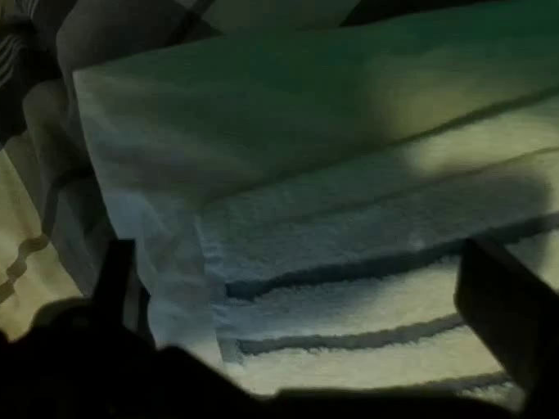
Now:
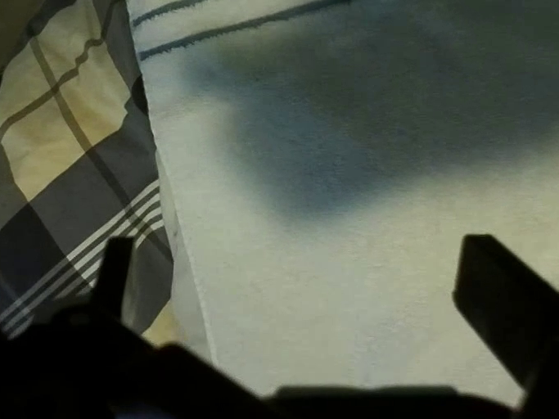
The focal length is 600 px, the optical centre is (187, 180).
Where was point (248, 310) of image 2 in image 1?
out of view
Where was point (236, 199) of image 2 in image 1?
out of view
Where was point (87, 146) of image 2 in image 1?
hidden
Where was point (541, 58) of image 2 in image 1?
out of view
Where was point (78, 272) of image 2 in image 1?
out of view
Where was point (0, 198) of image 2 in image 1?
out of view
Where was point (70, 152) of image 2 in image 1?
out of view
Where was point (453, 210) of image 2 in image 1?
out of view
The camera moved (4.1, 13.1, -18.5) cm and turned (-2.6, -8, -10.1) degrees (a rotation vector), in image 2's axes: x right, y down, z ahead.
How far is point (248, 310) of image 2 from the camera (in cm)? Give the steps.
Match in image 1: out of view, so can't triangulate
Estimated depth ≈ 44.3 cm
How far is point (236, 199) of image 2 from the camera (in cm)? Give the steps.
Match in image 1: out of view, so can't triangulate
Estimated depth ≈ 41.5 cm
